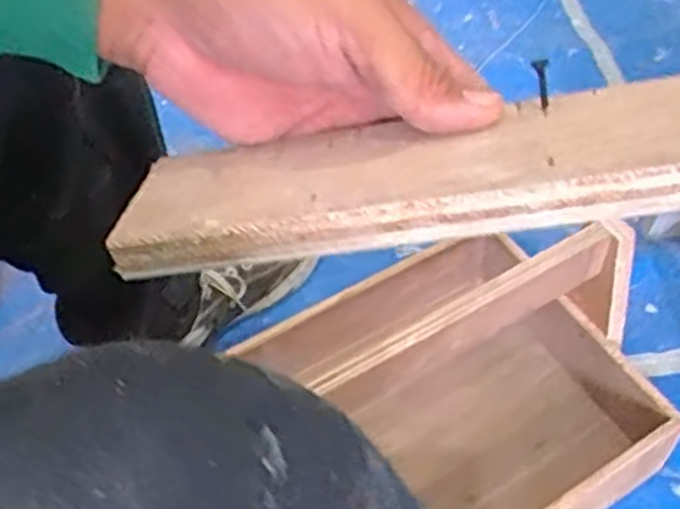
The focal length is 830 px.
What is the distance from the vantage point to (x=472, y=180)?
0.28 meters

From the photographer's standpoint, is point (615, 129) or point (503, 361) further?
point (503, 361)

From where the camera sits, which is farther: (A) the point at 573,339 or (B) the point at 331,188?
(A) the point at 573,339

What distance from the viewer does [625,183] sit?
10.43 inches

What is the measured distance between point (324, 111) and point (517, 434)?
1.623 feet

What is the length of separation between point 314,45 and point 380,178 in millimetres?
52

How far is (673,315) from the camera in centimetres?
83.1

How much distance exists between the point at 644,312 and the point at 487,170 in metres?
0.62

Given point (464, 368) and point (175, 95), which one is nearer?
point (175, 95)

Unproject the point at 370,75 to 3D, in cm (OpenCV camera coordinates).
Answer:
(1.1, -6.6, 30.4)

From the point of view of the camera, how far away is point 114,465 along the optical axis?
0.19 meters

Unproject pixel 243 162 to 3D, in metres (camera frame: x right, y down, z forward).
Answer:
(-0.040, -0.038, 0.343)

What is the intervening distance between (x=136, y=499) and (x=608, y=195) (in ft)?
0.57

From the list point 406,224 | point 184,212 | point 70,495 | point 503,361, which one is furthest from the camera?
point 503,361

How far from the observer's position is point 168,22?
303 millimetres

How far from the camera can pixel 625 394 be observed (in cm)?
70.5

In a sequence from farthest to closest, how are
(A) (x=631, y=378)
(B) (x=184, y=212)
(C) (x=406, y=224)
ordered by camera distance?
(A) (x=631, y=378)
(B) (x=184, y=212)
(C) (x=406, y=224)

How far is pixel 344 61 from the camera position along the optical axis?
0.976 feet

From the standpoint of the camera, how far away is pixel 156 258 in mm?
313

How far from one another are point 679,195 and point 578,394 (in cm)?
53.0

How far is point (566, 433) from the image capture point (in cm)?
73.4

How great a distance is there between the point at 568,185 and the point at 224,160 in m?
0.15

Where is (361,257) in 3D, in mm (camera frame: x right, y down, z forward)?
(20, 3, 755)
